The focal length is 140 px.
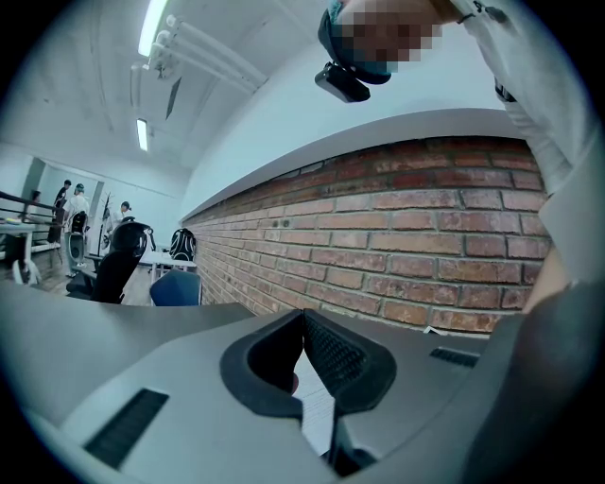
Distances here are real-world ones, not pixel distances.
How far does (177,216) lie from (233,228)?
3.75 m

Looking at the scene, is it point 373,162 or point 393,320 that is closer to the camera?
point 393,320

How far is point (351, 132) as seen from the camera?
0.34m

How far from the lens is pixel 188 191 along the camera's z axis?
265.7 cm

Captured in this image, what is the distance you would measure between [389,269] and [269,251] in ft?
1.58

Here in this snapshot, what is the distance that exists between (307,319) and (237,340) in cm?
5.1

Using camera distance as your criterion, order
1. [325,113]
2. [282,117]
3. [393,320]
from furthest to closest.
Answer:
[282,117] > [325,113] > [393,320]

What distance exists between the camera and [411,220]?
1.040 feet

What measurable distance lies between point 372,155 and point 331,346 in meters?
0.54

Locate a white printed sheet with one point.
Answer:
(317, 416)

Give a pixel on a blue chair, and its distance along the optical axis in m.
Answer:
(178, 289), 0.801 m

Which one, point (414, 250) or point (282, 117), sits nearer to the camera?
point (414, 250)

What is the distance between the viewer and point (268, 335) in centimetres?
7.4

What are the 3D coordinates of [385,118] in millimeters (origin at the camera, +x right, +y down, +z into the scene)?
(213, -307, 262)

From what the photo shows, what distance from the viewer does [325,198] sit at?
1.647ft

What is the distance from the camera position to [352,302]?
37.4 cm

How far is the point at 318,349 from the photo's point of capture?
8.4 centimetres

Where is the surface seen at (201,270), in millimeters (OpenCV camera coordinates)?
(-1039, 323, 1312)

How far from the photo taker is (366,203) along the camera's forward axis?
404 millimetres
